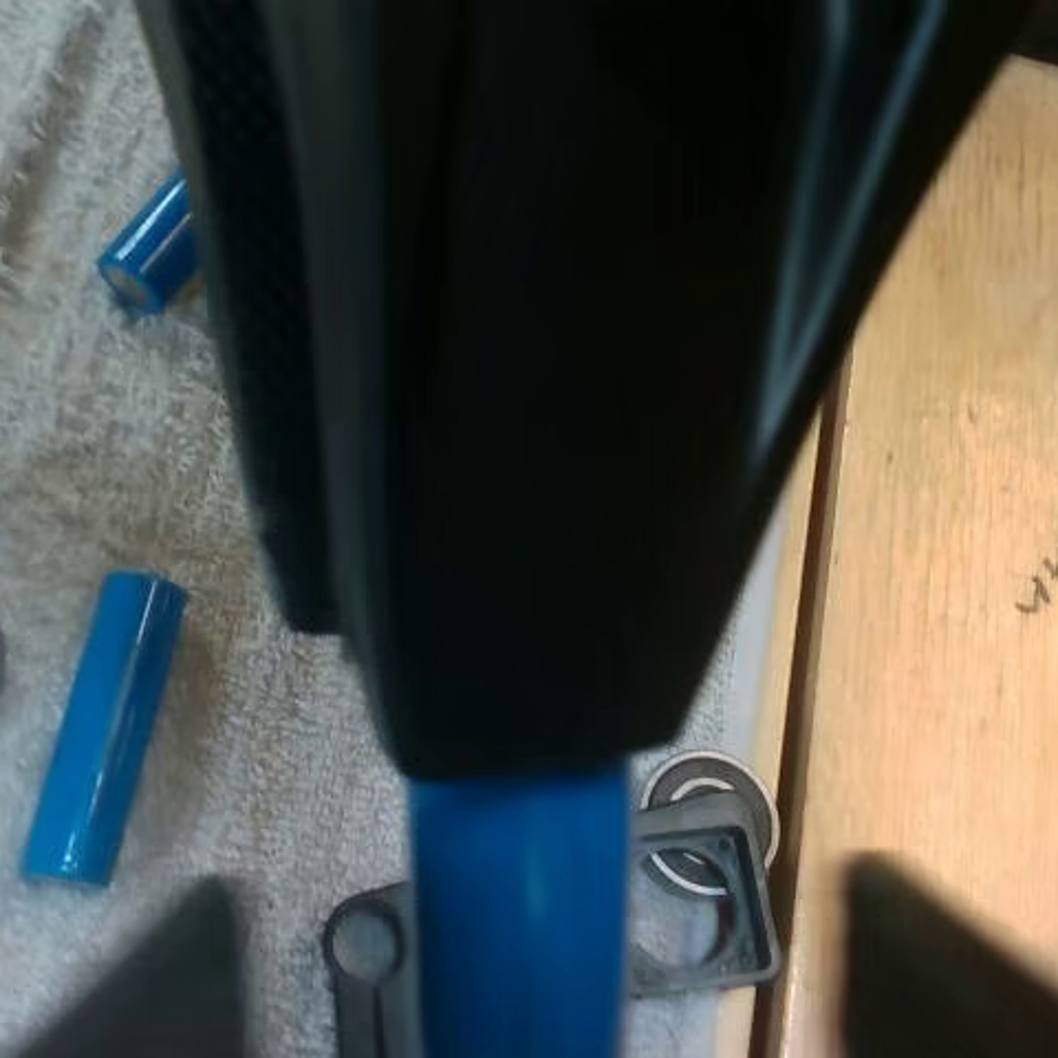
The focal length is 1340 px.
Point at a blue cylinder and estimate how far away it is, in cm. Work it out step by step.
Location: (124, 671)
Edges: (64, 877), (149, 574)
Span in the image = √((149 - 64)² + (877 - 574)²) = 315 px
True span ≈ 6.4 cm
Distance from the camera = focal length · true span / span in the image = 1340 · 6.4 / 315 = 27.2 cm
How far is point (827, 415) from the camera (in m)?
0.345
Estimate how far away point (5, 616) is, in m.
0.298
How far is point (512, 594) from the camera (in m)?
0.077
